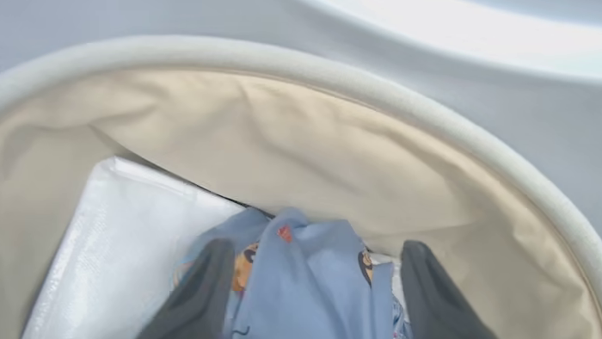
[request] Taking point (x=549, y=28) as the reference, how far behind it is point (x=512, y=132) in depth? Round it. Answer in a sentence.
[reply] The gap is 0.03 meters.
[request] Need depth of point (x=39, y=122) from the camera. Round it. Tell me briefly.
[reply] Around 0.19 meters.
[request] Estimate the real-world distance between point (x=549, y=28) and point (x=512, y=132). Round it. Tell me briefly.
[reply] Estimated: 0.05 meters.
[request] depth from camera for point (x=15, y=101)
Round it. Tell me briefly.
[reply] Around 0.18 meters.
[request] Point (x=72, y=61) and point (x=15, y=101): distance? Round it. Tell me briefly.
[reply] Around 0.03 meters, point to point.
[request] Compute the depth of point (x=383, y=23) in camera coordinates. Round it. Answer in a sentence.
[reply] That's 0.18 meters.
